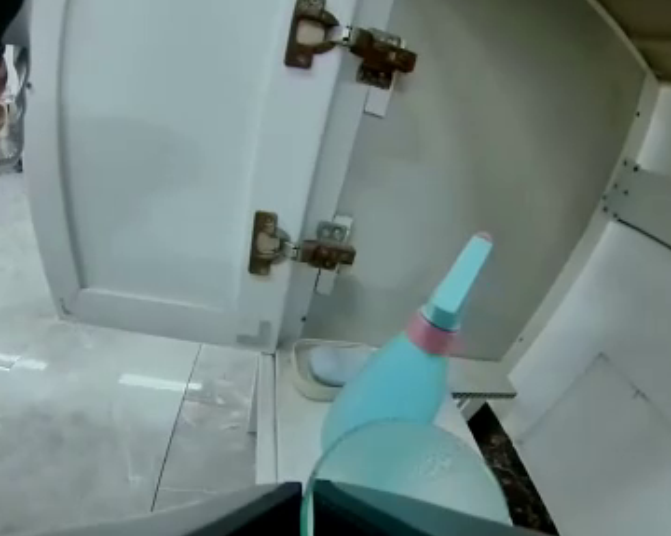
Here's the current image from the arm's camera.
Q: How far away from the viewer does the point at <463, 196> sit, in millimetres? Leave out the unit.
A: 306
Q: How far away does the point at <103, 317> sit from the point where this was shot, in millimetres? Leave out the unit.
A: 277
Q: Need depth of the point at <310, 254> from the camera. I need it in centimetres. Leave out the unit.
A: 27.1
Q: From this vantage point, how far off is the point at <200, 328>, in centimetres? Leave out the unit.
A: 29.9
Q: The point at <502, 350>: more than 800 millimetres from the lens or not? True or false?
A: false
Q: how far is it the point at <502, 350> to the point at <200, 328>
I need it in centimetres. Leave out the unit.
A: 46.2
